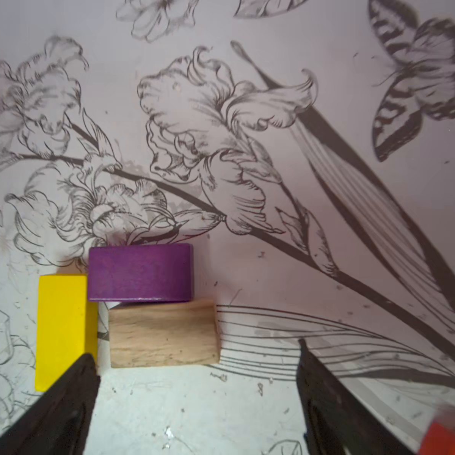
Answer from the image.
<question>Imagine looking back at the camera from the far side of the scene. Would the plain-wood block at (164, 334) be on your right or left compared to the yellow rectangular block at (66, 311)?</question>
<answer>left</answer>
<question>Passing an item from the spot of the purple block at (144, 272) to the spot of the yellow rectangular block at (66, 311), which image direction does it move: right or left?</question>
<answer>left</answer>
